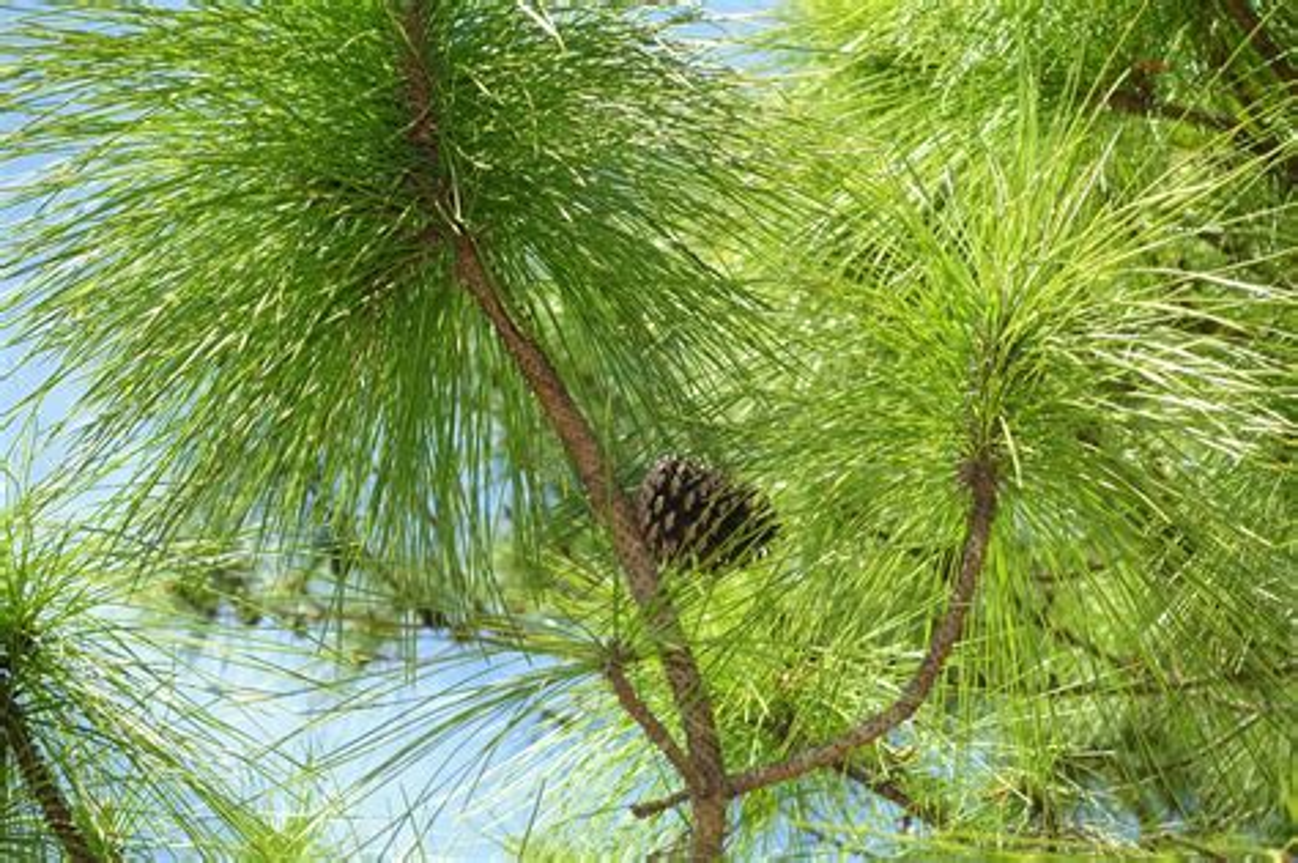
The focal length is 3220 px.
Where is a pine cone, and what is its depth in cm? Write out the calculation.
Pixel: (702, 516)
Edges: (639, 494), (768, 541)
Span in the image = √((768 - 639)² + (541 - 494)²) = 137 px
True span ≈ 7.7 cm
Distance = focal length × true span / span in the image = 3220 × 7.7 / 137 = 181.0 cm
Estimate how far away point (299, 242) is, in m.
1.745
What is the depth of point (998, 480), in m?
1.748
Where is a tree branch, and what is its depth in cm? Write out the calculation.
Pixel: (921, 678)
Edges: (642, 817), (995, 472)
Span in the image = √((995 - 642)² + (817 - 472)²) = 494 px
True span ≈ 26.4 cm
Distance = focal length × true span / span in the image = 3220 × 26.4 / 494 = 172.1 cm
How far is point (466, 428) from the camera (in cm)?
178.4
